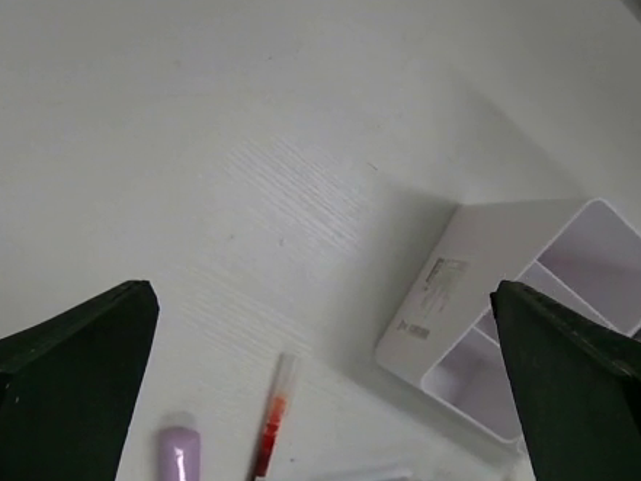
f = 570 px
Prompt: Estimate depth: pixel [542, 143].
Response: 47.0 cm, roughly.

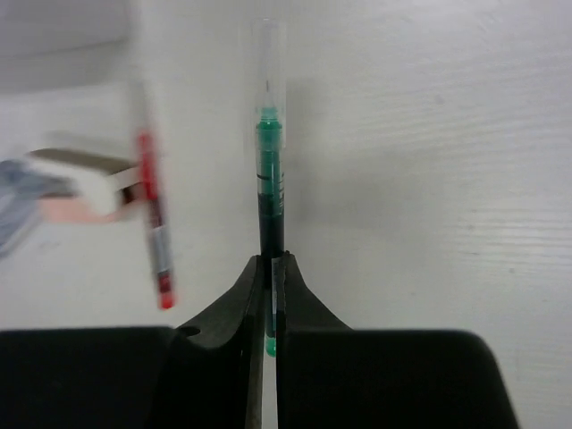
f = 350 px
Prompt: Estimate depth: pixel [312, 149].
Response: 18.2 cm, roughly.

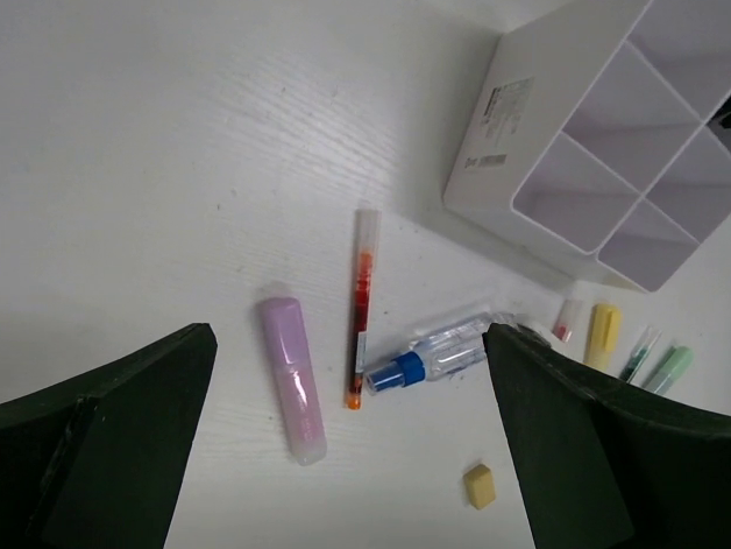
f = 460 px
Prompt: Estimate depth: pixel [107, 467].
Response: 8.9 cm, roughly.

